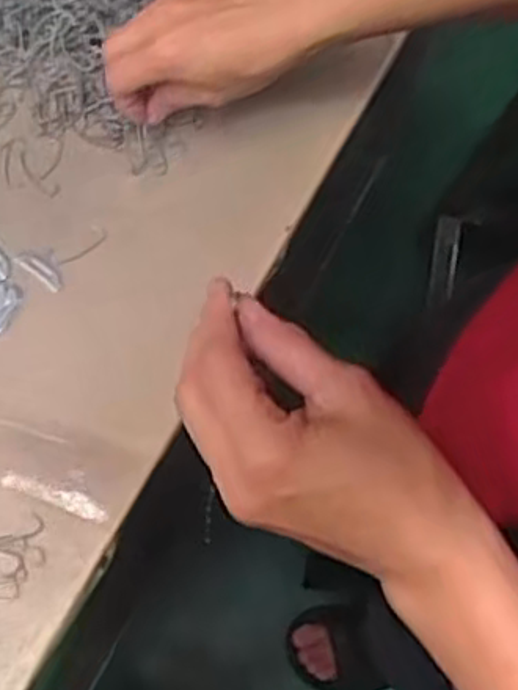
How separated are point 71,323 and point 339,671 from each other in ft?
2.686

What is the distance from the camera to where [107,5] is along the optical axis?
0.605 m

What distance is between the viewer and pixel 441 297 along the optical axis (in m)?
1.298

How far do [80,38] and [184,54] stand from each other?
135mm

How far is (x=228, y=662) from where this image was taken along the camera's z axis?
121.9 cm

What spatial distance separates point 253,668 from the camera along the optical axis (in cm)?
122.2

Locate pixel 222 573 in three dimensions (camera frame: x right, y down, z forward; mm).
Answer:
(-51, 300, 1248)

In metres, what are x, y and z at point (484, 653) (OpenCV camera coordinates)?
(0.074, 0.104, 0.334)

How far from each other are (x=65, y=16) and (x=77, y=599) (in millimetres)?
369

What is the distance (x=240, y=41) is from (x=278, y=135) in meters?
0.114

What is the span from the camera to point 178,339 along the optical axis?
0.546 meters

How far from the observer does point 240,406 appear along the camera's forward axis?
1.100ft

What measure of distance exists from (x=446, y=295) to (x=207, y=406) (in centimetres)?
99.0

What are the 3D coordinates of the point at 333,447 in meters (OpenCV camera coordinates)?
(0.024, 0.035, 0.328)

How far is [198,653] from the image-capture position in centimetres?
121.7

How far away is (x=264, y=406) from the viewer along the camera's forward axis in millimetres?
334

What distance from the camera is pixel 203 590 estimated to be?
1.238 metres

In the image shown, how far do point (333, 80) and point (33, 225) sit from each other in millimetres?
212
